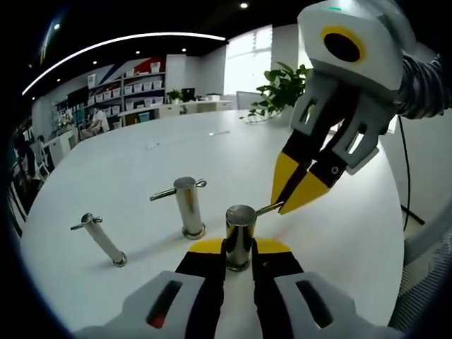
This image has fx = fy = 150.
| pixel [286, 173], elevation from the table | 0.08 m |
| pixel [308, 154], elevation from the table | 0.09 m |
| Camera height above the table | 0.13 m |
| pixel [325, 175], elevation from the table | 0.09 m |
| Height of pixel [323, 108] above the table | 0.13 m |
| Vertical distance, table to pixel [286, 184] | 0.07 m |
